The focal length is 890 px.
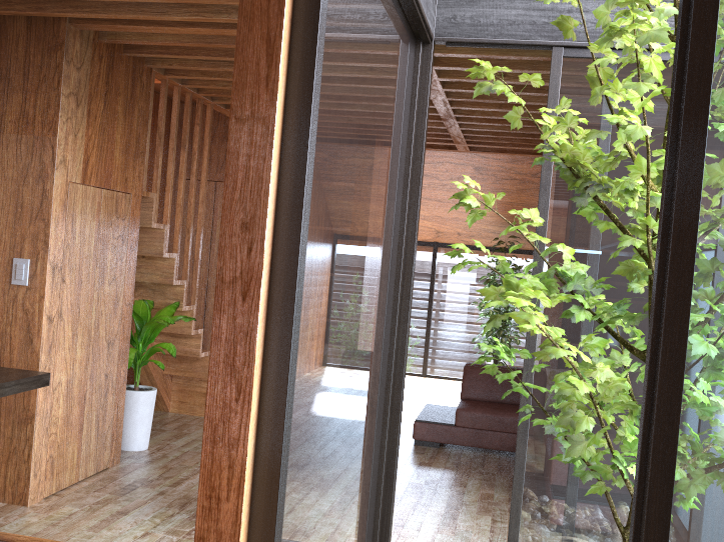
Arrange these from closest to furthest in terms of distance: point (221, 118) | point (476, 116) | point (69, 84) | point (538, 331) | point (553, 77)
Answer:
point (538, 331) < point (553, 77) < point (69, 84) < point (476, 116) < point (221, 118)

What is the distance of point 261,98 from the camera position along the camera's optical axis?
5.95ft

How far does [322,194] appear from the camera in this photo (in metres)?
2.34

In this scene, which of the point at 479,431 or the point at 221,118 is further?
the point at 221,118

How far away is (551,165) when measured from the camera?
12.3ft

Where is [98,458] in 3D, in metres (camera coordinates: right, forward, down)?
(-1.45, 4.85, 1.03)

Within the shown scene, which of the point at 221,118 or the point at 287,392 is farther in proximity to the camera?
the point at 221,118

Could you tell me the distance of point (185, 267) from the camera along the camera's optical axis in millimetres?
6010

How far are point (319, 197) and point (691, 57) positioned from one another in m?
0.98

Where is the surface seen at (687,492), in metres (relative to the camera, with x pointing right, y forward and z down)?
(0.62, 1.70, 0.42)

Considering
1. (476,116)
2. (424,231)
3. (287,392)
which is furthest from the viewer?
(424,231)

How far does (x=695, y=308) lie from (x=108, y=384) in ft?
12.6

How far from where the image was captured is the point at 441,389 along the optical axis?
30.6 ft

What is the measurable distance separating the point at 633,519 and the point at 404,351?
2.14m

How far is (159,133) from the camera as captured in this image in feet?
17.7

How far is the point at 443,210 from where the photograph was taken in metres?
9.62

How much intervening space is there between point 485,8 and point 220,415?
2.57m

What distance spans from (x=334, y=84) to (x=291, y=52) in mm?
512

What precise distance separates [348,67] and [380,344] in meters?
1.38

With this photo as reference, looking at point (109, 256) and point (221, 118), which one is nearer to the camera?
point (109, 256)

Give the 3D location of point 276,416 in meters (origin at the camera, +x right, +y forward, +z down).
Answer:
(-0.18, 1.87, 0.31)

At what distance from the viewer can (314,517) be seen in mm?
2610

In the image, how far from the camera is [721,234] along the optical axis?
5.56ft
